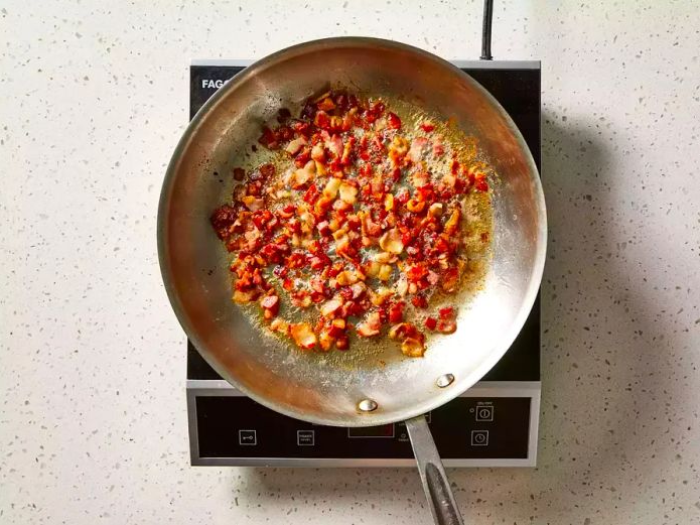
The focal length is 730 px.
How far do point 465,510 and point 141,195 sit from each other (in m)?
0.51

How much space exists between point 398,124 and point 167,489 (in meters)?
0.49

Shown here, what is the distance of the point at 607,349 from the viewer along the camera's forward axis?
82 centimetres

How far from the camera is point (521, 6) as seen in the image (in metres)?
0.83

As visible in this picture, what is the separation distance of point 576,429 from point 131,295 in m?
0.53

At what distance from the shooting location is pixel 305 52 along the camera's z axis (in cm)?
75

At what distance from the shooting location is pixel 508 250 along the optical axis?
0.78 m

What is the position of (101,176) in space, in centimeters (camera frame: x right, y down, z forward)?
(-29, -10, 84)

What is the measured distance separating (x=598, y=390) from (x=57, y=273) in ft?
2.07

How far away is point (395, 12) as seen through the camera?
0.84 m

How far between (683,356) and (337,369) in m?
0.39

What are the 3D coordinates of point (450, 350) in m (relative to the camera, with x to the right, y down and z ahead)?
(0.11, 0.09, 0.78)

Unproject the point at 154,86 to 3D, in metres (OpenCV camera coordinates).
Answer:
(-0.23, -0.20, 0.84)

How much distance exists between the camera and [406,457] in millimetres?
785

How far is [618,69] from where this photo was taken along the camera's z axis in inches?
32.7

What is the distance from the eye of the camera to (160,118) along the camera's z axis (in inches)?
33.0

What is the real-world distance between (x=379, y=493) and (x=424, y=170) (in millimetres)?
367

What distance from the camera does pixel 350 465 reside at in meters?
0.78
